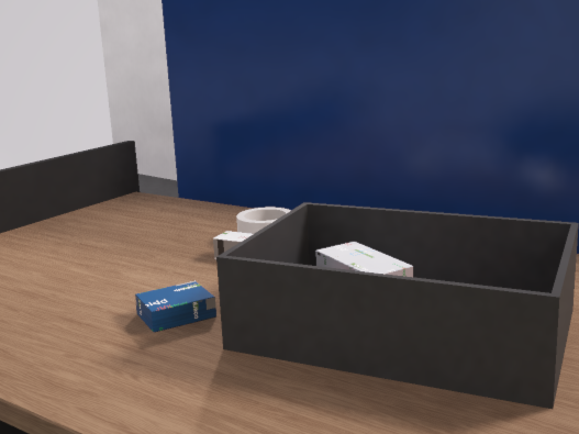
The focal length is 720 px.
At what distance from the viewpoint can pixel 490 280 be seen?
975 mm

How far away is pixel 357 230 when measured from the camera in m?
1.039

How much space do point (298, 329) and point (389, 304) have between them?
0.118 metres

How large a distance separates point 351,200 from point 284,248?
59.1 centimetres

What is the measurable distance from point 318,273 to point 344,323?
0.208 ft

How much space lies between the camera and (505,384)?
2.415 ft

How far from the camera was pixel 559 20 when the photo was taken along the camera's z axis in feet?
4.061

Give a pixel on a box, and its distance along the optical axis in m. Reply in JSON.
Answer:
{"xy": [175, 305], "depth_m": 0.940}

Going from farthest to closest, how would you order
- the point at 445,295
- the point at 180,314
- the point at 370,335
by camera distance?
the point at 180,314
the point at 370,335
the point at 445,295

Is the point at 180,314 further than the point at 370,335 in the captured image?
Yes

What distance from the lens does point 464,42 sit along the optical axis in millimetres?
1340

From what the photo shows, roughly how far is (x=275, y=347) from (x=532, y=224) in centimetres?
37.1

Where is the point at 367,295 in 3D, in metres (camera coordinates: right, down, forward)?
(0.084, 0.084, 0.775)

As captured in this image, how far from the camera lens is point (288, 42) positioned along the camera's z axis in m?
1.555

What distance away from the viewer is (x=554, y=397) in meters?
0.727

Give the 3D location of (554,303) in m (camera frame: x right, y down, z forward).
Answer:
(0.254, 0.083, 0.693)

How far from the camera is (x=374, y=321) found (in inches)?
30.73
